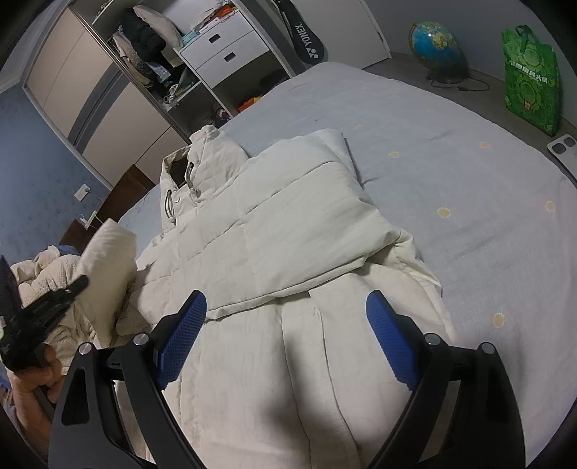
Find the distance between pixel (247, 55) and the camera.
A) 74 centimetres
B) 107 centimetres
C) 154 centimetres
B) 107 centimetres
What's the z-distance of pixel (213, 178) from the camera?
A) 69 centimetres
B) 38 centimetres
B) 38 centimetres
how far is pixel (189, 229) from pixel (213, 178) in real life
A) 2 centimetres
B) 3 centimetres
C) 6 centimetres
D) 11 centimetres
D) 11 centimetres
From the camera, how far is pixel (308, 360)?
A) 13 centimetres
B) 7 centimetres
A) 13 centimetres
Need the closer of pixel (189, 229) and pixel (247, 368) to the camera.
A) pixel (189, 229)
B) pixel (247, 368)
B) pixel (247, 368)
distance from camera to pixel (300, 312)?
A) 8 centimetres
B) 16 centimetres
B) 16 centimetres
From the camera, how far is pixel (228, 123)?
A) 212 centimetres
B) 133 centimetres
C) 52 centimetres
D) 83 centimetres
D) 83 centimetres
